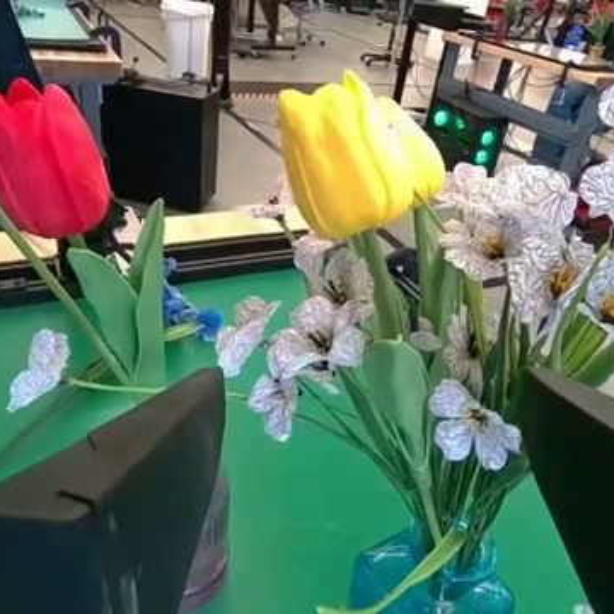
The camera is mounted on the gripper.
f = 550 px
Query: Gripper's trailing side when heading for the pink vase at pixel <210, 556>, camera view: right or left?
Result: right
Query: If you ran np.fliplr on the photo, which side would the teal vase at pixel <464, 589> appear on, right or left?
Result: left
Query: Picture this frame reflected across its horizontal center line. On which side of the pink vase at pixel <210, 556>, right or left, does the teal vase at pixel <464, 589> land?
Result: right
